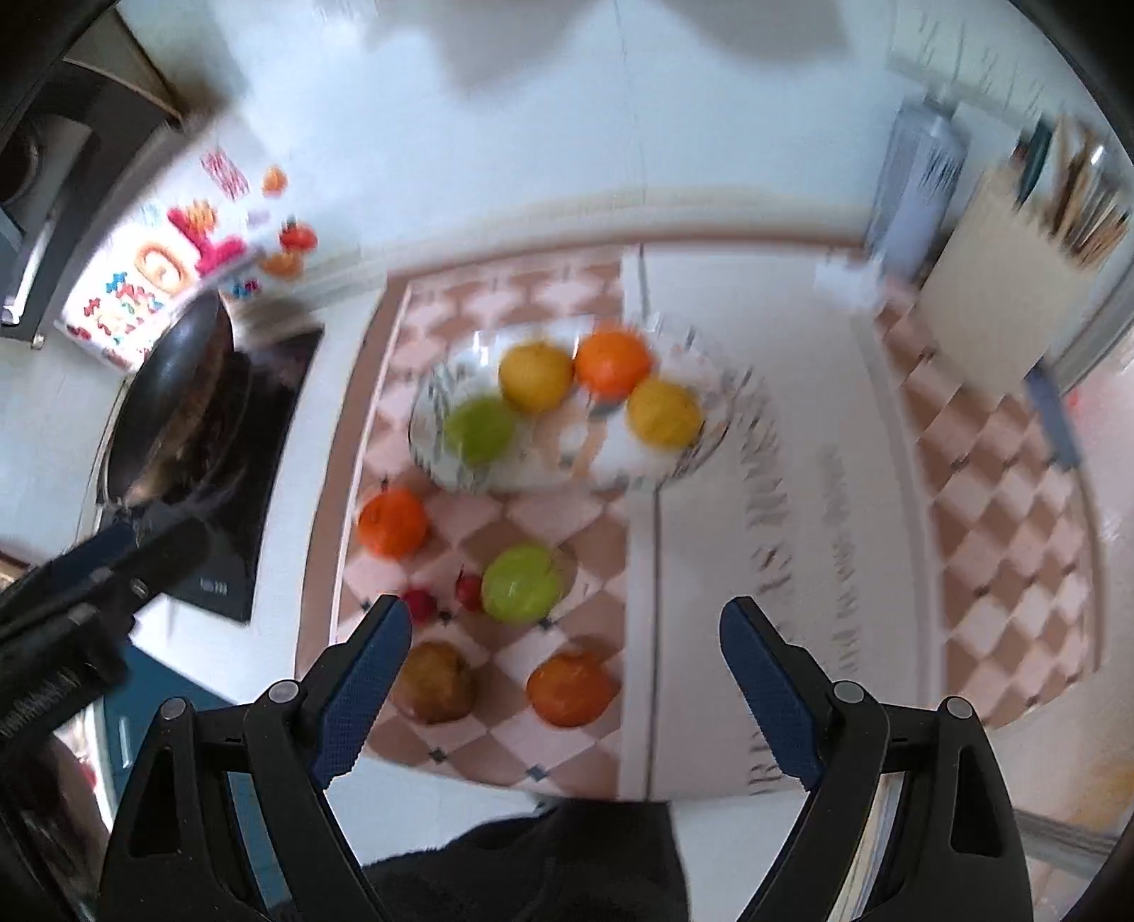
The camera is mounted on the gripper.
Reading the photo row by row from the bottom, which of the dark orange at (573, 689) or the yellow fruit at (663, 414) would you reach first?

the dark orange

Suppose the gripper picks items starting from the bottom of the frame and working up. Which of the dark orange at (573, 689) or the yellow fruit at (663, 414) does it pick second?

the yellow fruit

